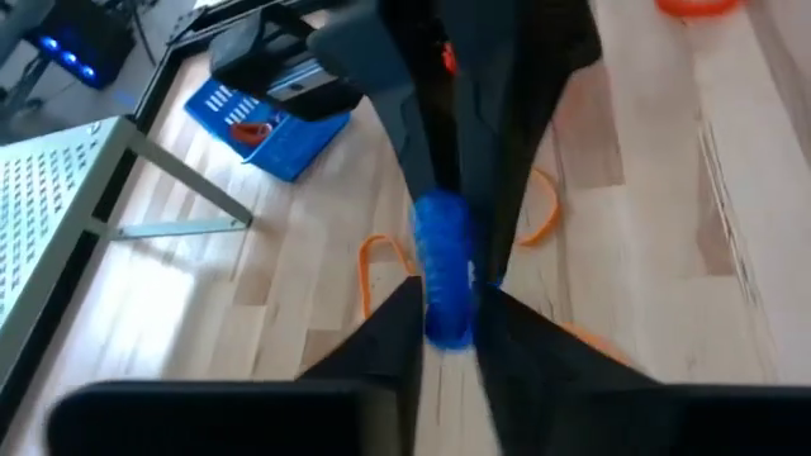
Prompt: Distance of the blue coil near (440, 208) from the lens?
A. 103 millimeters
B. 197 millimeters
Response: A

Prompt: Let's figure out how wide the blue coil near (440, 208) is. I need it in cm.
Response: 1.0 centimeters.

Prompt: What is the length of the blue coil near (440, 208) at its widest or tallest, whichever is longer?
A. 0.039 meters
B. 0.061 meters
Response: A

